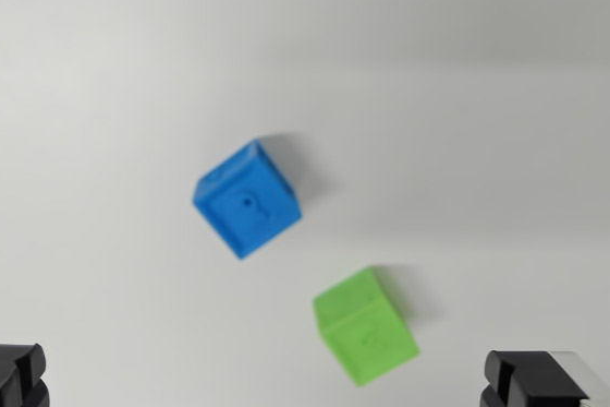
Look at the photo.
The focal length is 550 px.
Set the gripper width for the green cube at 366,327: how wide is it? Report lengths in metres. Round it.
0.06 m
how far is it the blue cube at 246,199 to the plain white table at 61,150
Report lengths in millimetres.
143 mm
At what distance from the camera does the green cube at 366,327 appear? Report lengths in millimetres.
397 mm
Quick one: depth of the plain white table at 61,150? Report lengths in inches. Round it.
16 in
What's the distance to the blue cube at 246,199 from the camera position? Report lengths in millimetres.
362 mm
